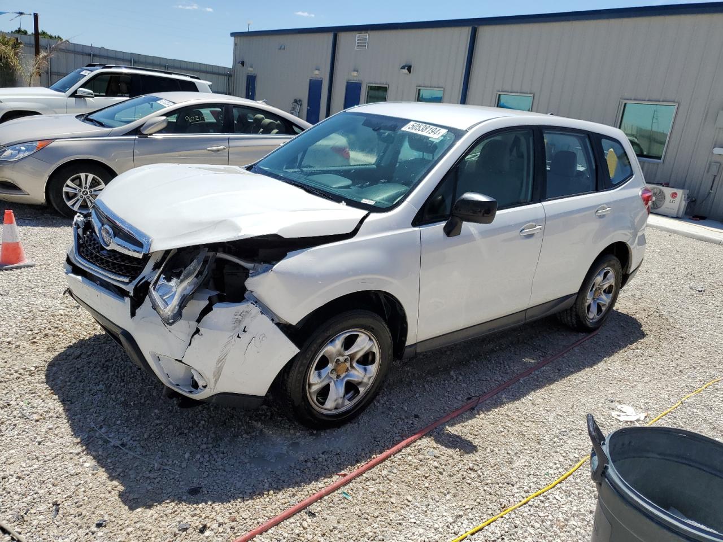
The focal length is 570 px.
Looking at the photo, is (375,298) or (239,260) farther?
(375,298)

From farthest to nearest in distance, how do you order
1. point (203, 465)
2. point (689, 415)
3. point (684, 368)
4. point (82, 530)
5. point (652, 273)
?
point (652, 273), point (684, 368), point (689, 415), point (203, 465), point (82, 530)

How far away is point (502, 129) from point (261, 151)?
4390 millimetres

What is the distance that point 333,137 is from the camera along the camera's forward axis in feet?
13.8

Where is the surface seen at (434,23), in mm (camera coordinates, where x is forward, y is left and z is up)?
(17203, -2209, 7464)

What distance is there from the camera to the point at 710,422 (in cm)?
388

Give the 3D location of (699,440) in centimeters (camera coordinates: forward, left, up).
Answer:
(219, -130, -65)

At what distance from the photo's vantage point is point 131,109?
24.5 ft

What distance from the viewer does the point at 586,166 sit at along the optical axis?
465 cm

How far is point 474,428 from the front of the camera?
11.5ft

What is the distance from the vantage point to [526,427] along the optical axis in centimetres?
358

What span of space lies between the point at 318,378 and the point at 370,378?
1.23 ft

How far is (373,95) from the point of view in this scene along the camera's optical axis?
19.8m

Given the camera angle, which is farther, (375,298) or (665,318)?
(665,318)

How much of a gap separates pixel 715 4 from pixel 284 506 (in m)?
12.8

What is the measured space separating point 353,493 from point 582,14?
1376 centimetres

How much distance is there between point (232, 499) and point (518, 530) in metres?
1.36

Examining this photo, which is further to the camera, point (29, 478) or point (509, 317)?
point (509, 317)

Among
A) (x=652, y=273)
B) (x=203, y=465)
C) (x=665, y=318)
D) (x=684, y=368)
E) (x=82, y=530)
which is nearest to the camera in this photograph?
(x=82, y=530)

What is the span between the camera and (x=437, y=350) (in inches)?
177

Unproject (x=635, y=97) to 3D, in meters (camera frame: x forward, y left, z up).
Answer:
(12.77, -6.15, 3.90)

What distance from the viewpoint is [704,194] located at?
1190 cm

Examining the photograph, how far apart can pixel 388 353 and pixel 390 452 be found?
56cm
